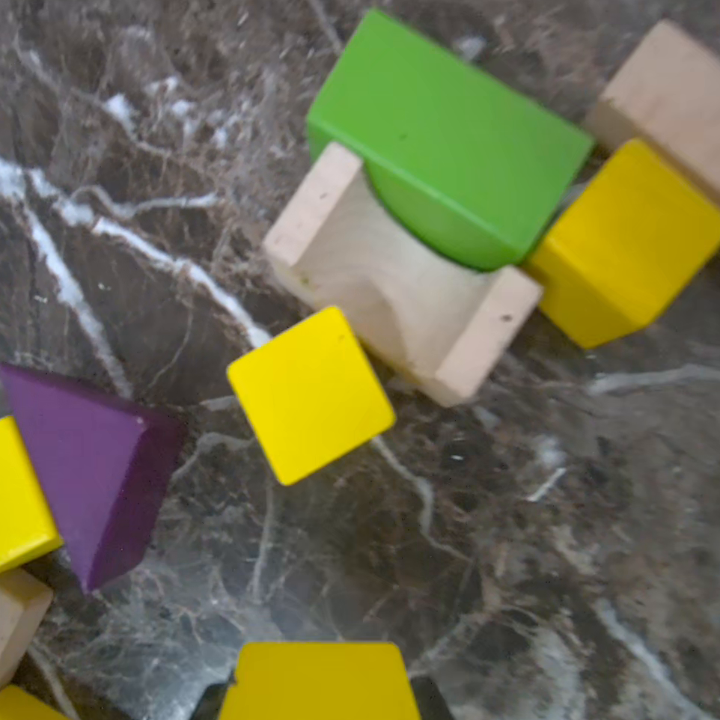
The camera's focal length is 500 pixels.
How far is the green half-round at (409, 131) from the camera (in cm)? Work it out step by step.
True size ≈ 6.1 cm
Edge pixels: (324, 82), (553, 216)
Size in pixels = √((553 - 324)² + (216 - 82)²) = 265 px
Distance from the camera = focal length × true size / size in pixels = 500 × 6.1 / 265 = 11.5 cm
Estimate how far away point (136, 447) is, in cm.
11.9
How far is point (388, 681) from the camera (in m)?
0.084
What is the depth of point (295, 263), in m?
0.118
